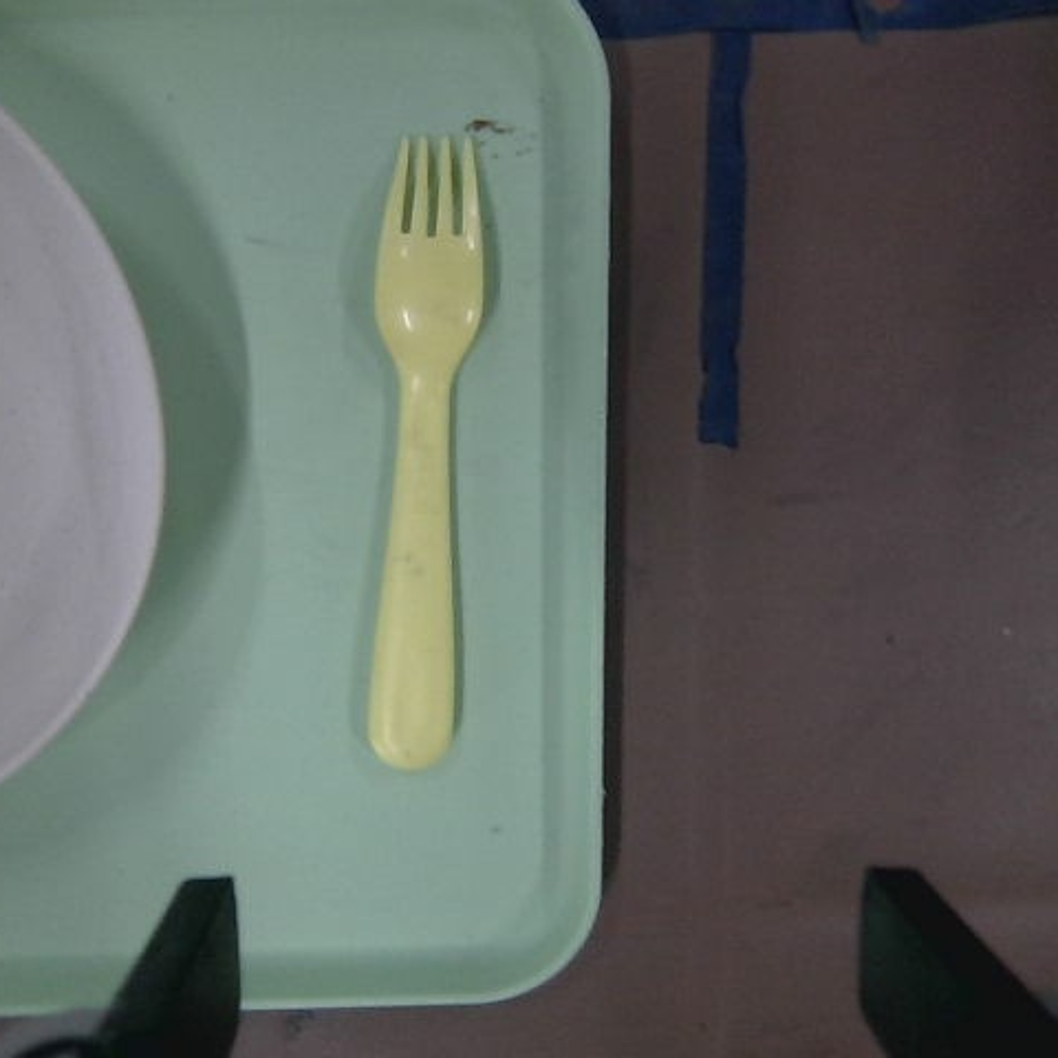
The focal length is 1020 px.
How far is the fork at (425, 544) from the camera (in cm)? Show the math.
Physical span ~ 15.5 cm
Endpoints: (422, 768), (431, 173)
Span in pixels = sqrt((431 - 422)**2 + (768 - 173)**2) = 595 px
Depth = focal length * physical span / span in pixels = 1020 * 15.5 / 595 = 26.6 cm
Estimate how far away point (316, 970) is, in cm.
29.2
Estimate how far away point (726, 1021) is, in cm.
30.3
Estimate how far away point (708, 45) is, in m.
0.255
